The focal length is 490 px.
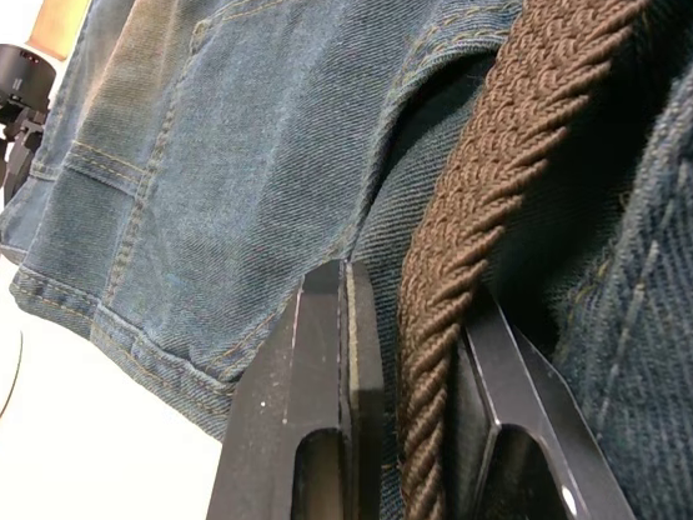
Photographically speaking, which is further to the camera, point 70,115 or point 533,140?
point 70,115

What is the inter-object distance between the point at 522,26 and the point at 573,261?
1.49 inches

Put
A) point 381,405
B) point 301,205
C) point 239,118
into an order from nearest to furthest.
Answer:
point 381,405, point 301,205, point 239,118

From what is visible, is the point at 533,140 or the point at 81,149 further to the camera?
the point at 81,149

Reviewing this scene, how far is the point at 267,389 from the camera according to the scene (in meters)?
0.064

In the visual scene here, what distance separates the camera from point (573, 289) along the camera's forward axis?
7.5 centimetres

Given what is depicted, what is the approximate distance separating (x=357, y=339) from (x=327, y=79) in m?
0.097

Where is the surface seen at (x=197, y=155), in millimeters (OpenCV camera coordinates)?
(-62, -44, 205)

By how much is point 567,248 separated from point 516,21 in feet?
0.122

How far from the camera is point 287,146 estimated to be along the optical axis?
0.144 meters

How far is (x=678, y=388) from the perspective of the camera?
0.211 feet

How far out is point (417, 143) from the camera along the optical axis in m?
0.103

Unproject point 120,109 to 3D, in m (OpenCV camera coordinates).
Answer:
(-0.120, -0.080, 0.261)

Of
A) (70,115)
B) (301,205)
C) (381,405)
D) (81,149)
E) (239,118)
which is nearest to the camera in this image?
(381,405)

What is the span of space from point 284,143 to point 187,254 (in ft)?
0.199

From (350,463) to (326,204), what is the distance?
0.269 ft

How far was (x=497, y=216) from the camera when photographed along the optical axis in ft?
0.214

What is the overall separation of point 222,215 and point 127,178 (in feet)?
0.353

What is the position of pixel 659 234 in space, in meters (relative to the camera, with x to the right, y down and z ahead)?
(0.043, -0.004, 0.066)

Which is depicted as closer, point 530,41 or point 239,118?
point 530,41

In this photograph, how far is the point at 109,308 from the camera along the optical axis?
8.95 inches

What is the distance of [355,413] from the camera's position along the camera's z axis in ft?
0.203

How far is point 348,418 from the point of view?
2.40 inches
